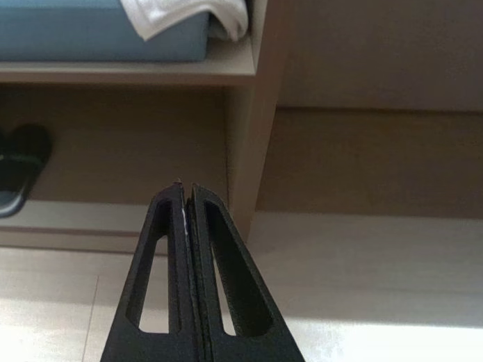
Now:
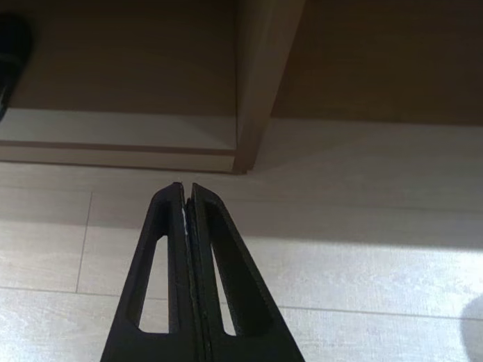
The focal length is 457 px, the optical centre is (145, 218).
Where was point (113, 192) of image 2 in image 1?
[118, 275]
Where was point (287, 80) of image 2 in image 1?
[272, 180]
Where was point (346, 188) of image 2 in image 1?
[330, 271]
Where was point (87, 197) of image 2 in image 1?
[94, 279]
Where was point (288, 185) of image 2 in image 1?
[277, 268]
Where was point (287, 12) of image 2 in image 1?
[262, 116]
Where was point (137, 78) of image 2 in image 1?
[140, 177]
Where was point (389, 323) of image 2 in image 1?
out of view
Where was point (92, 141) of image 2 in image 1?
[100, 228]
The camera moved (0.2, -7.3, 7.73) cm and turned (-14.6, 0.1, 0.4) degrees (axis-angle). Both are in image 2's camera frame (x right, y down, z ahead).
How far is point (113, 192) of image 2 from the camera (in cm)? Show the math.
Same point in image 1: (118, 275)
Lens distortion: small
With the camera's turn undone = (118, 275) rotated by (14.6, -0.1, -0.4) degrees = (117, 158)
Parallax in y = 158 - 192 = -34 px
Pixels from centre = 158 - 218 = -60 px
Depth = (focal length * move down - pixels from centre * move ahead) / parallax = (457 * (-7.3) - (-60) * 7.73) / (-34) = (-3336.1 - (-463.8)) / (-34) = -2872.3 / (-34) = 84.5 cm
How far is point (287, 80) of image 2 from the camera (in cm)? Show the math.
Same point in image 1: (272, 180)
Lens distortion: small
With the camera's turn undone = (272, 180) rotated by (14.6, -0.1, -0.4) degrees = (278, 57)
Parallax in y = 57 - 80 = -23 px
Pixels from centre = 57 - 218 = -161 px
Depth = (focal length * move down - pixels from centre * move ahead) / parallax = (457 * (-7.3) - (-161) * 7.73) / (-23) = (-3336.1 - (-1244.53)) / (-23) = -2091.57 / (-23) = 90.9 cm
